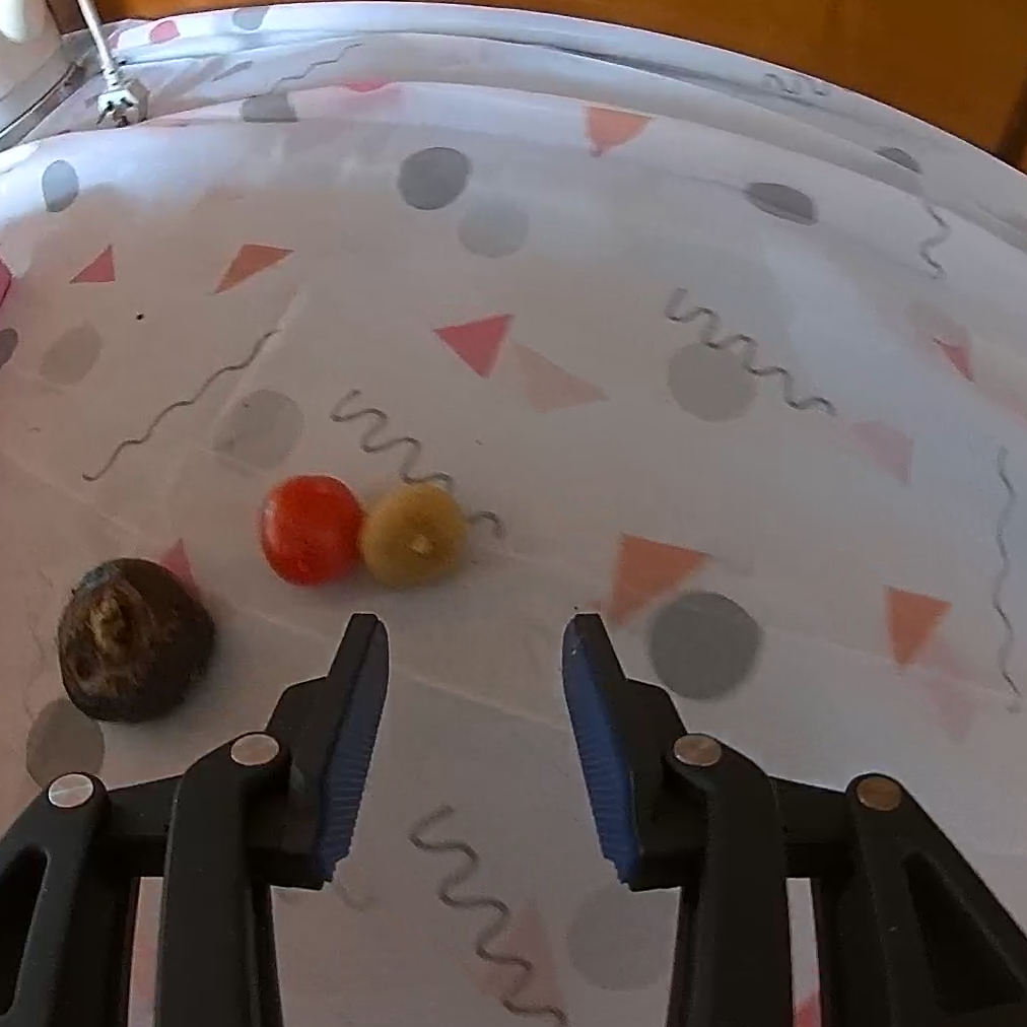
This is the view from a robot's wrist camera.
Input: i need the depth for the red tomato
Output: 15.6 centimetres.
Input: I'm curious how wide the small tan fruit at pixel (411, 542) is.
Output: 2.7 centimetres.
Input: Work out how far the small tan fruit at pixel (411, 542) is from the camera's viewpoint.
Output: 15.3 centimetres.
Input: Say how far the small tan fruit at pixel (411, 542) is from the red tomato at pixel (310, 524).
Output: 2.7 centimetres.
